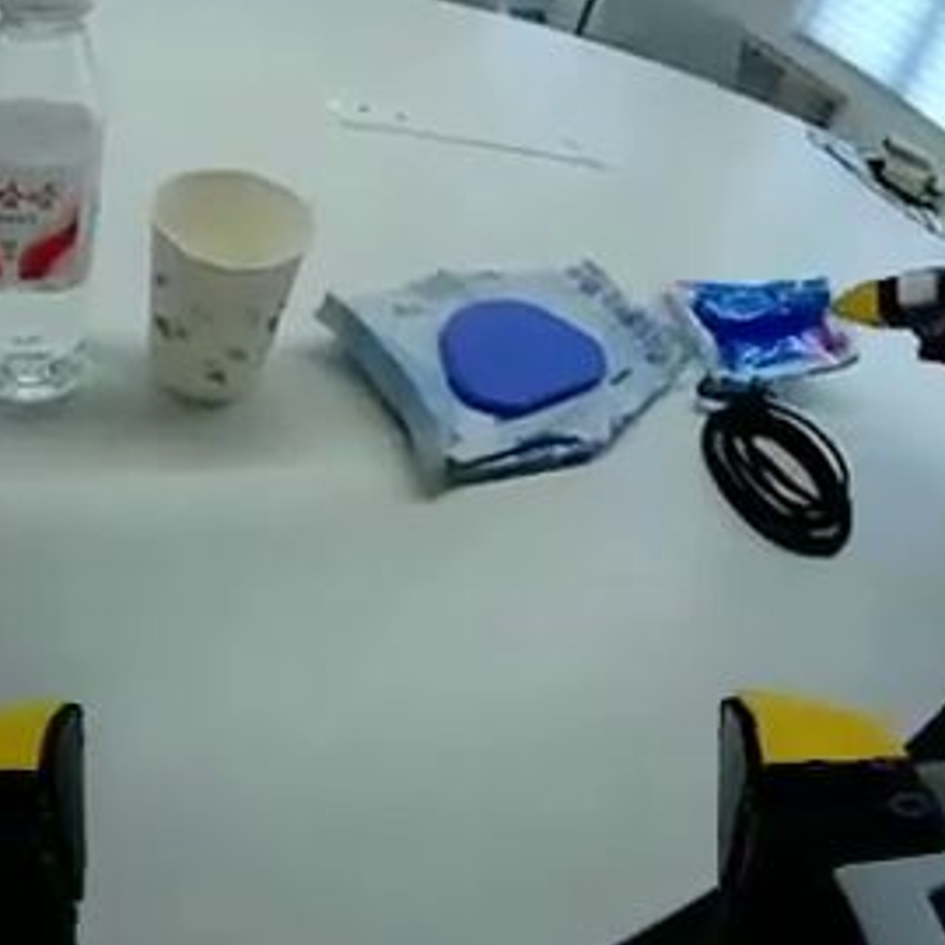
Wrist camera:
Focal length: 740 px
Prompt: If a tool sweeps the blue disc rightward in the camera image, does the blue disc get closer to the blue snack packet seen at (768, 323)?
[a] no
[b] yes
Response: [b]

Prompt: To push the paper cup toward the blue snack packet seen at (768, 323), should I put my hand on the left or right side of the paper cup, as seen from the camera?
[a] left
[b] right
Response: [a]

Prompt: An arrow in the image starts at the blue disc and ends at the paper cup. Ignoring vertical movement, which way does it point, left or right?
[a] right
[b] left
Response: [b]

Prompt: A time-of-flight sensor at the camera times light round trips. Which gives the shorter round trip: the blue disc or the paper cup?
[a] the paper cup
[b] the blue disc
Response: [a]

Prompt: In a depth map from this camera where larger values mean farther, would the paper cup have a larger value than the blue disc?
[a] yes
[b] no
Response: [b]

